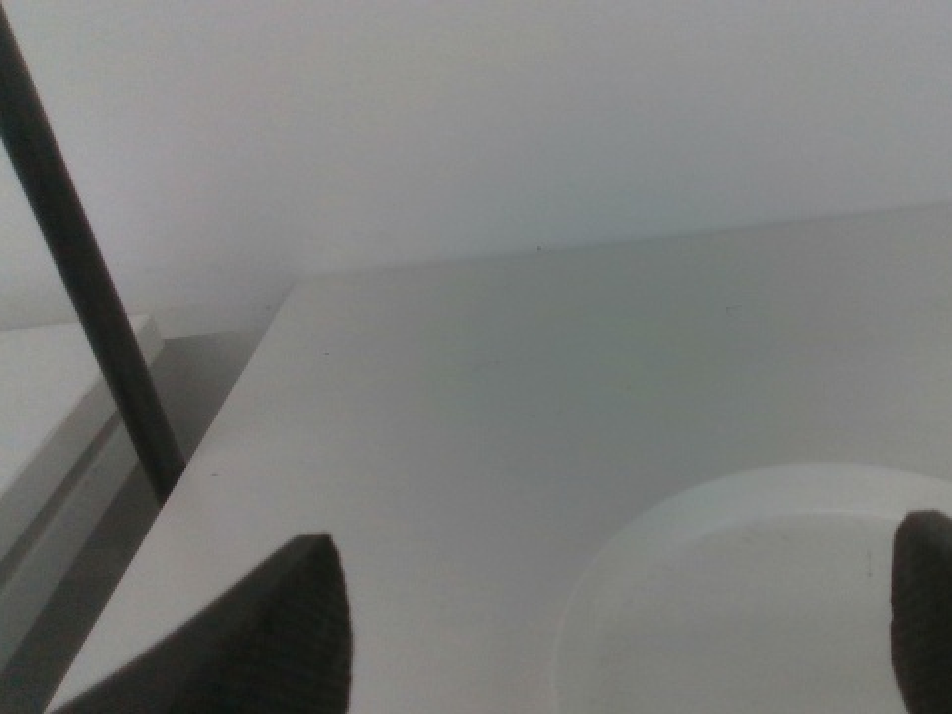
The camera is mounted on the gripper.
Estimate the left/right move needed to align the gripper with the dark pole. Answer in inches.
9.4 to the left
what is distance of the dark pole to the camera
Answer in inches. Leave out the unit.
14.1
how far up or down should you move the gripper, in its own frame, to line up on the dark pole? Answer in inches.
1.5 up
